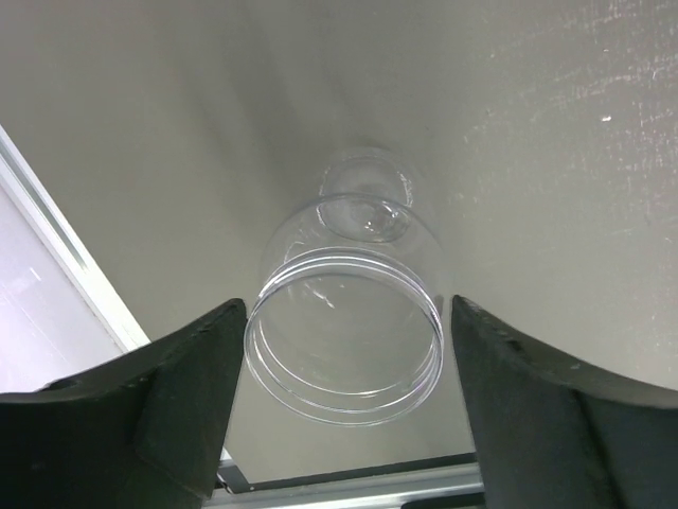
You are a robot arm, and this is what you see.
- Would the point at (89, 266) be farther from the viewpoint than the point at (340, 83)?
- yes
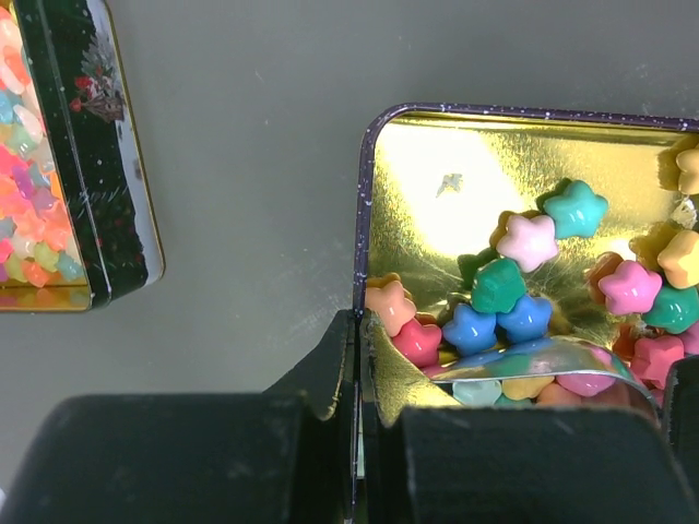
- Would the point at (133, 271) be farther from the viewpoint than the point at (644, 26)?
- yes
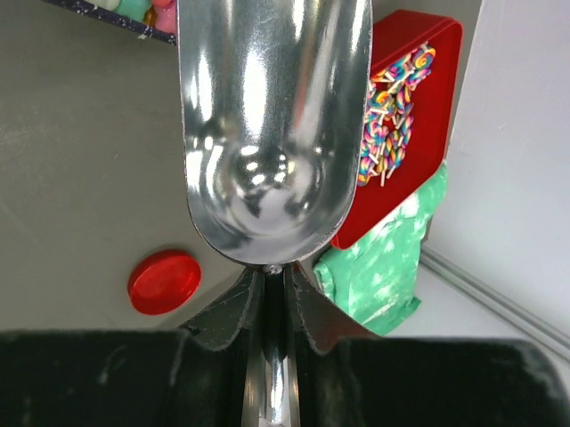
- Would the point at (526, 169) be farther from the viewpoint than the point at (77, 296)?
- yes
